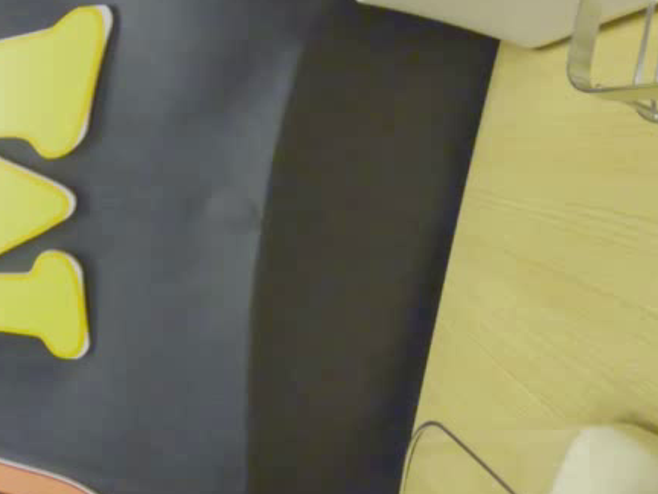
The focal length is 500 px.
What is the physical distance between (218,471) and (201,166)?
0.357m

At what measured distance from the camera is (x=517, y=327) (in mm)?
371

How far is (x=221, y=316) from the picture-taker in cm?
44.6

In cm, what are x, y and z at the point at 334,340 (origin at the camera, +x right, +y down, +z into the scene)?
(0.5, 10.1, 47.8)

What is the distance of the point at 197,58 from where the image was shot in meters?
0.377

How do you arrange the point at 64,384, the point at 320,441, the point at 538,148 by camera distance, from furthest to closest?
1. the point at 320,441
2. the point at 64,384
3. the point at 538,148

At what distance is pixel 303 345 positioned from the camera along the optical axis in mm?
470

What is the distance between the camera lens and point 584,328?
0.297m

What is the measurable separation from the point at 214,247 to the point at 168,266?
45mm

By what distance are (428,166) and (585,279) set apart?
200mm

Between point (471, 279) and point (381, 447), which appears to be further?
point (381, 447)

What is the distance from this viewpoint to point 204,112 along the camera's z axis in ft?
1.290

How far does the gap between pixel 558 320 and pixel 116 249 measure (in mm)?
366

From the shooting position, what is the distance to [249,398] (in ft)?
1.546

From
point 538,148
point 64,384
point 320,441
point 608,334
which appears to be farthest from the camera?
point 320,441

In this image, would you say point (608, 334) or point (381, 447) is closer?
point (608, 334)

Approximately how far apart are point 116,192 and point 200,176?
75 mm

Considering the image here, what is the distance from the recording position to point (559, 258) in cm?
33.9

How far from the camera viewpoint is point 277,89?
1.303 feet

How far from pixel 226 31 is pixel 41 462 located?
52.9cm

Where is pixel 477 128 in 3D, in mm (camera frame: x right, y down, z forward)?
(131, -133, 454)

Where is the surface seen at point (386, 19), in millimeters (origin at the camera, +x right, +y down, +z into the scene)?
(35, -229, 396)

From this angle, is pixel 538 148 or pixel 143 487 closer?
pixel 538 148
